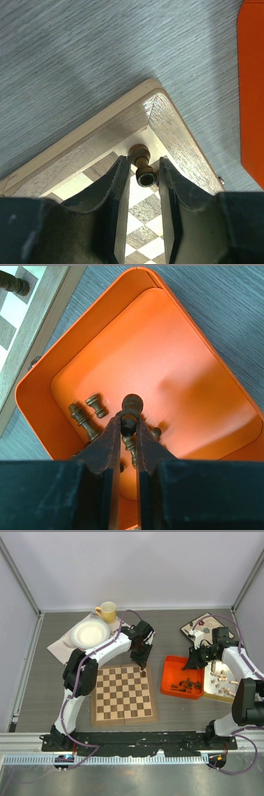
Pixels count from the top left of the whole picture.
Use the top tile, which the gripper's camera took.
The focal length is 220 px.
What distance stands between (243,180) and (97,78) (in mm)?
203

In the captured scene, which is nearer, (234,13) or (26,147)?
(234,13)

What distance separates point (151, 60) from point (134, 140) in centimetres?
6.0

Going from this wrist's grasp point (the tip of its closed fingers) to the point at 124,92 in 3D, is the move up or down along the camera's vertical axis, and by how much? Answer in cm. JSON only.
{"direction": "up", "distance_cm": 4.9}

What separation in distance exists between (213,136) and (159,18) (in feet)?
0.38

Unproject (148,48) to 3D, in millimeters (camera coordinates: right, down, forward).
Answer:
(12, -59, 152)

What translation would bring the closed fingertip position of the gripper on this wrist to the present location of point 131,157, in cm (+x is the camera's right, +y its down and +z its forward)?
(-0.9, 0.0, 1.2)

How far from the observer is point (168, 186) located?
9.1cm

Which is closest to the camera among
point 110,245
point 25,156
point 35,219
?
point 35,219

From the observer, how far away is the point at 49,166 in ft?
0.53

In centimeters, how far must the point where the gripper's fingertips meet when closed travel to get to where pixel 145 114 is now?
3.2

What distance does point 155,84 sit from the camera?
0.15 metres

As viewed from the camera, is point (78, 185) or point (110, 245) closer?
point (110, 245)

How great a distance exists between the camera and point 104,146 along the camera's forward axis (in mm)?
160

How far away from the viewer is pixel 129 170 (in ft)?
0.43

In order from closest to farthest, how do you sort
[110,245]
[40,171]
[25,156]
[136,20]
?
1. [110,245]
2. [136,20]
3. [40,171]
4. [25,156]

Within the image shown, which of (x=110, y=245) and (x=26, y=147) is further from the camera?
(x=26, y=147)

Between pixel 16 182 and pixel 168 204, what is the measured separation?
0.13 metres

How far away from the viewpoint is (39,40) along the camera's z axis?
0.463 ft

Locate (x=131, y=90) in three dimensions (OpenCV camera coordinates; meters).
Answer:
(0.000, -0.031, 0.164)

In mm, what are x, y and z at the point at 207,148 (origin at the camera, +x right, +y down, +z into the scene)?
(75, 16, 209)

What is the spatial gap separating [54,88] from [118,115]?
0.05 metres

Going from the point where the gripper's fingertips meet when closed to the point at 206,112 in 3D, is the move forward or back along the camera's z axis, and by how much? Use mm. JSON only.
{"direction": "forward", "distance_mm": 38}

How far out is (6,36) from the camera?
137 millimetres

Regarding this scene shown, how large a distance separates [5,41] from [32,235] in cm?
14.3

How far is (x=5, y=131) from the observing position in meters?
0.17

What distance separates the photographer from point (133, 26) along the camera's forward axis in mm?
144
